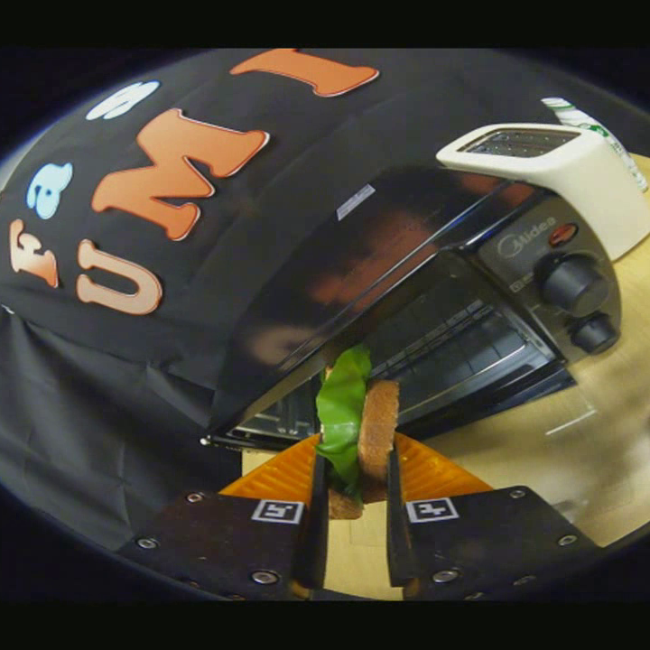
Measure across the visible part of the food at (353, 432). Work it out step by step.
Actual size ≈ 3.1 cm
Endpoints: (322, 432), (394, 432)
Size in pixels = 394 - 322 = 72 px
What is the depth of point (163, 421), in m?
1.001
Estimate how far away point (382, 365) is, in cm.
33.7
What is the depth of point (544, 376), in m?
0.195
